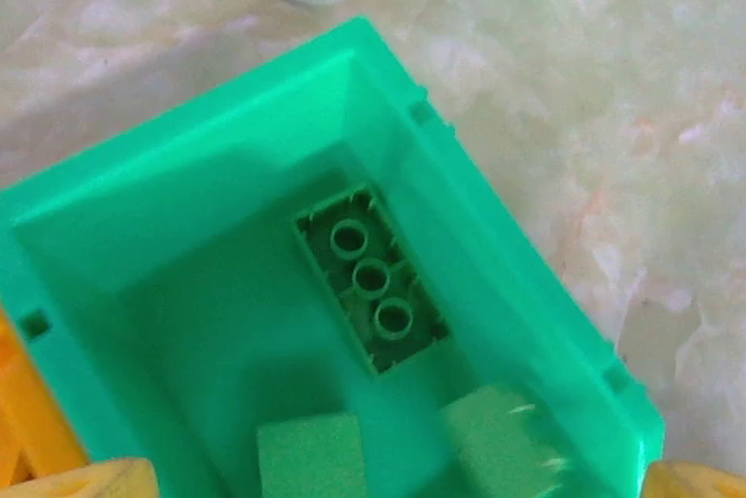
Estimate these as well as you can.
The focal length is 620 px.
Input: depth of the studs-up green brick near 369,279
[A] 107 mm [B] 219 mm
Output: B
Input: The studs-up green brick near 369,279 sits on which side of the fingers, left or right?
[A] right [B] left
Output: B
